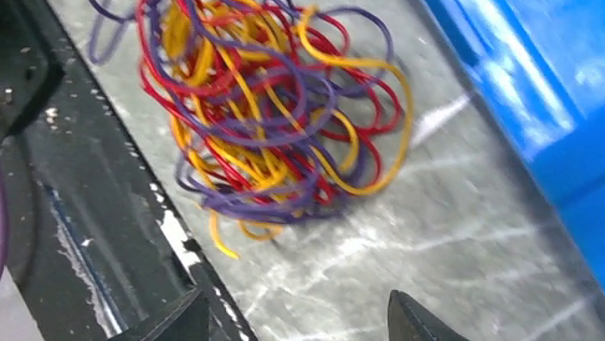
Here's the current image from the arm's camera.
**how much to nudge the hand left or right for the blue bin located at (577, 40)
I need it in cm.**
right: 8.9 centimeters

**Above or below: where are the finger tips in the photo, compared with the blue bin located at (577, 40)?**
below

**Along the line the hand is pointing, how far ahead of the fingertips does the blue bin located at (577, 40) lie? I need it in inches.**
2.7 inches

